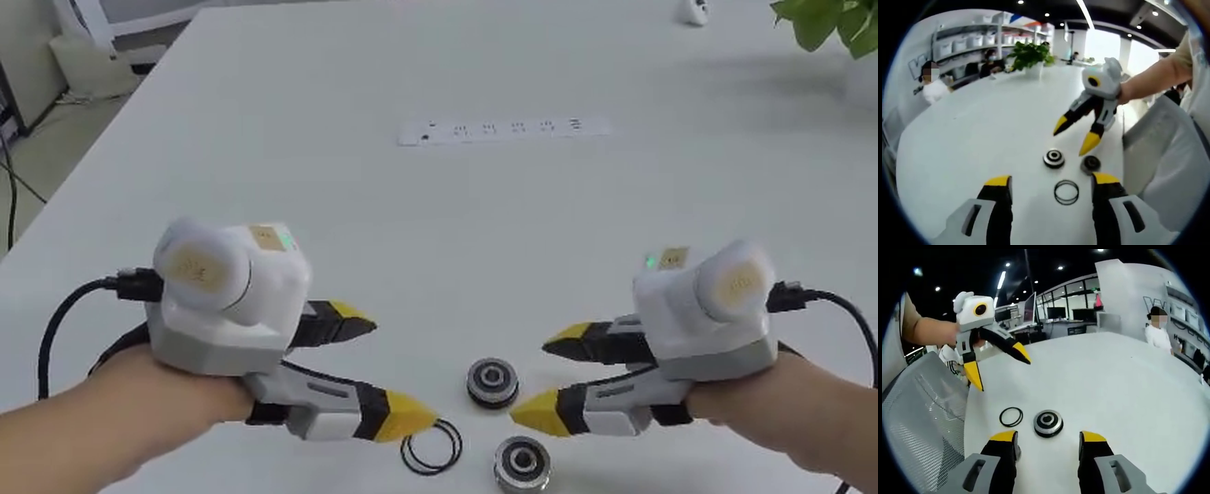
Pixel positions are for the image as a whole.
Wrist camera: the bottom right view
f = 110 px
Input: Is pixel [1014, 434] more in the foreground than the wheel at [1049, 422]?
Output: Yep.
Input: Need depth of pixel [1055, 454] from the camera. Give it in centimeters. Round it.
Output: Around 12 cm.
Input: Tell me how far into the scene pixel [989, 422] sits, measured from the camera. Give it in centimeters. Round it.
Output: Around 17 cm.
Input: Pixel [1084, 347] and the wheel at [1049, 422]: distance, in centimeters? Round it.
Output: Around 43 cm.
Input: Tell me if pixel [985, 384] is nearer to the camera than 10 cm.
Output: Nope.
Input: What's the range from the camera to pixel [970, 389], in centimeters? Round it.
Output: Around 28 cm.
